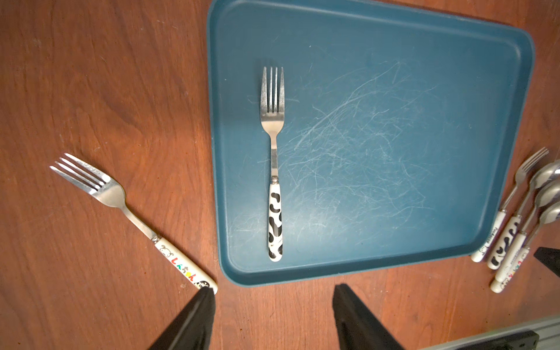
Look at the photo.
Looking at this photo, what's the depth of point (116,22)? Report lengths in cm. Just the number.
15.6

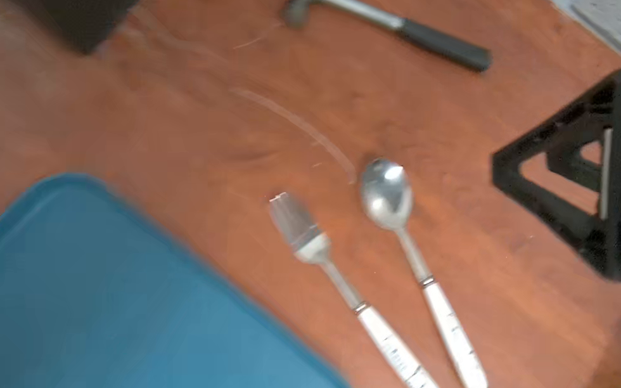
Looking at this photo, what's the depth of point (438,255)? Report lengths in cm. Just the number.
31.0

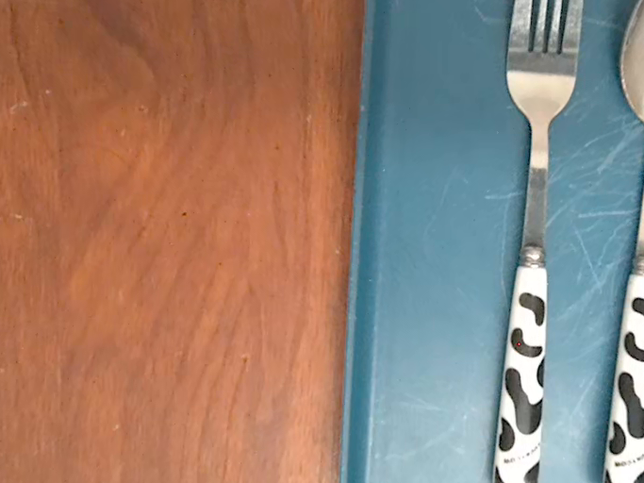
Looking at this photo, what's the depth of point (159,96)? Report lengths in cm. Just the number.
21.4

